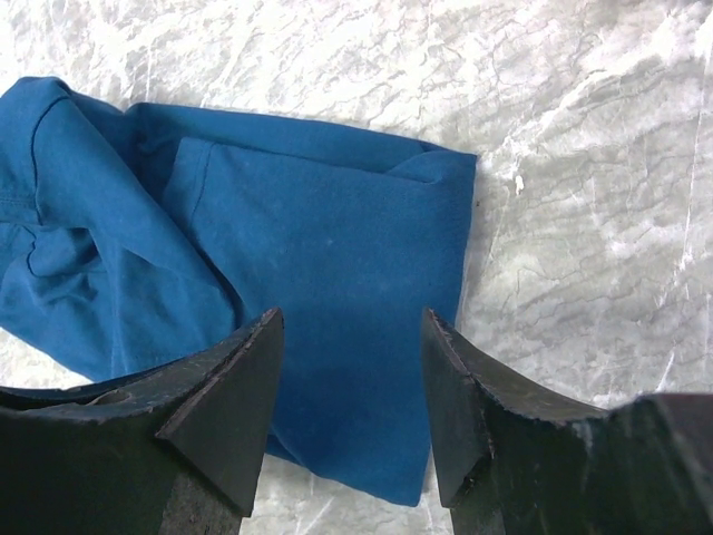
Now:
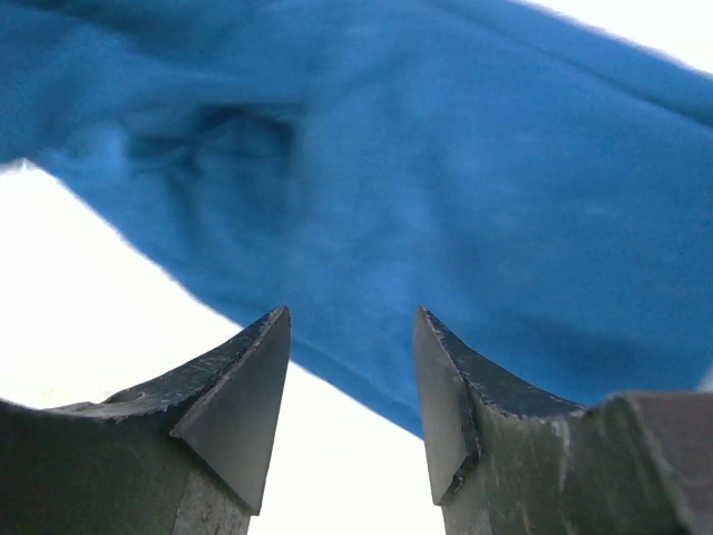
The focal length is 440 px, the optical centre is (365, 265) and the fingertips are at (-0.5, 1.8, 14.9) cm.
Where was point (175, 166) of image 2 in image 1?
[74, 291]
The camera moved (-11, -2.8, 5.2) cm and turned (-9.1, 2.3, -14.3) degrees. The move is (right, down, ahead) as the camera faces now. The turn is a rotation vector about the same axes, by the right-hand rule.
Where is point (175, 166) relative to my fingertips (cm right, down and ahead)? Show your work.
In image 1: (74, 291)
Lens distortion: small
Corrected for the turn = (74, 291) rotated by (9.1, -2.3, 14.3) degrees = (54, 143)
Shift in x = 54 - 175 = -121 px
Pixels from centre = 54 - 365 = -311 px
Depth = (focal length * move right - pixels from centre * move ahead) / shift = (440 * (-11) - (-311) * 5.2) / (-121) = (-4840 - (-1617.2)) / (-121) = -3222.8 / (-121) = 26.6 cm
Right of the camera = (x - centre x) * depth / focal length = (175 - 365) * 26.6 / 440 = -11.5 cm
Down from the camera = (y - centre y) * depth / focal length = (166 - 265) * 26.6 / 440 = -6.0 cm
Offset = (right, down, depth) - fingertips = (-11.5, -6.0, 26.6) - (-0.5, 1.8, 14.9) = (-11.0, -7.8, 11.7) cm
Would closing now pinch that exact spot? no
